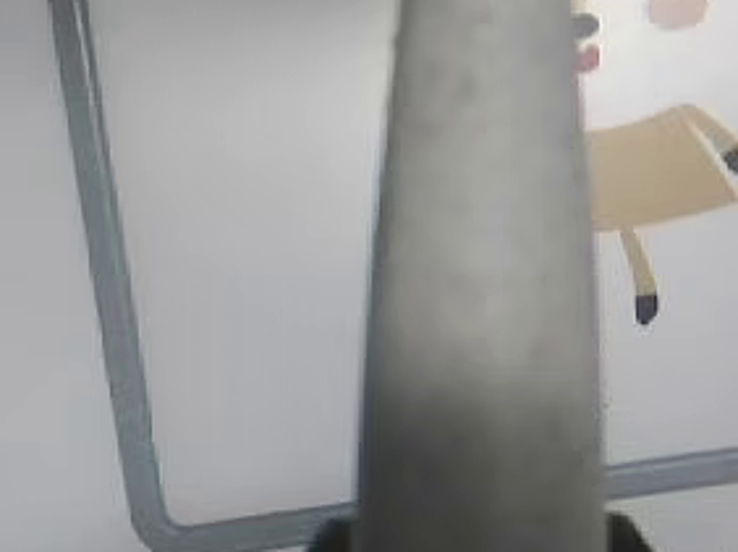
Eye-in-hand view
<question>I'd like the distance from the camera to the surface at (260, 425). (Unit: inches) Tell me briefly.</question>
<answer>The surface at (260, 425) is at a depth of 11.3 inches.</answer>
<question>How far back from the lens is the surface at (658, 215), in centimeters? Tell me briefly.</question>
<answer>The depth of the surface at (658, 215) is 27.9 centimeters.</answer>
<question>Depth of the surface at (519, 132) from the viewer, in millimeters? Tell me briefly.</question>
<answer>The camera is separated from the surface at (519, 132) by 87 millimeters.</answer>
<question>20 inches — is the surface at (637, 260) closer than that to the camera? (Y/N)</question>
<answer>Y</answer>
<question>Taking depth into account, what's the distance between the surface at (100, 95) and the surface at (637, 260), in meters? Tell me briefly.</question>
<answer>The straight-line distance between the surface at (100, 95) and the surface at (637, 260) is 0.123 meters.</answer>
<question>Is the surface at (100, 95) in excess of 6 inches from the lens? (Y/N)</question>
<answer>Y</answer>
